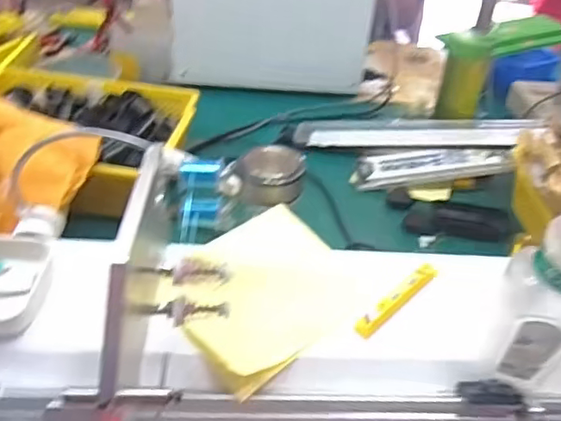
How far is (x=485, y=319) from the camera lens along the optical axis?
477 mm

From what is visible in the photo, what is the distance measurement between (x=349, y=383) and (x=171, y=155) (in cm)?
23.0

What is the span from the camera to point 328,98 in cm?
107.6

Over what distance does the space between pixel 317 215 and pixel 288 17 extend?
398 mm

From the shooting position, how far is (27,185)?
661mm

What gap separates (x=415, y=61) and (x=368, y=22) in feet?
0.75

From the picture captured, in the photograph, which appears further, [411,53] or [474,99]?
[411,53]

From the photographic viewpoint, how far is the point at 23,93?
2.809ft

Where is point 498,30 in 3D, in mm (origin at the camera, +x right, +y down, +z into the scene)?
(458, -377, 1110)

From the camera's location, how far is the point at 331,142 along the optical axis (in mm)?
927

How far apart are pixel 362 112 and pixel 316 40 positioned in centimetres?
15.6

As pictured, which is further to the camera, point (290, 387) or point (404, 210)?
point (404, 210)

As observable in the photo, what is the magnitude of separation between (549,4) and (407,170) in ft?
6.79

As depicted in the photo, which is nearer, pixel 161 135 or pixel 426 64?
pixel 161 135

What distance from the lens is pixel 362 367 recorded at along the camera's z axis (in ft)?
1.52

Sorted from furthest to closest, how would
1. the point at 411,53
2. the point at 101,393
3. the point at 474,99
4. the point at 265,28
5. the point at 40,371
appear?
the point at 411,53, the point at 265,28, the point at 474,99, the point at 40,371, the point at 101,393

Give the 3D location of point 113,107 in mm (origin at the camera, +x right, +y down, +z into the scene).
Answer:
(-239, -151, 817)

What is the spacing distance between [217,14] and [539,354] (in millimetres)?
777

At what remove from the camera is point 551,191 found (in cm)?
62.8

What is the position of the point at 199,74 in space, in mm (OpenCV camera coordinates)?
(-151, -260, 1054)

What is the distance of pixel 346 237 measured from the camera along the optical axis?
0.75 m

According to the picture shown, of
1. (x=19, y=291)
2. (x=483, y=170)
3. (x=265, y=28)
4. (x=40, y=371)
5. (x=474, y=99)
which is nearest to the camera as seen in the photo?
(x=40, y=371)

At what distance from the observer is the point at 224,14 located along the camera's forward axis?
97.2cm
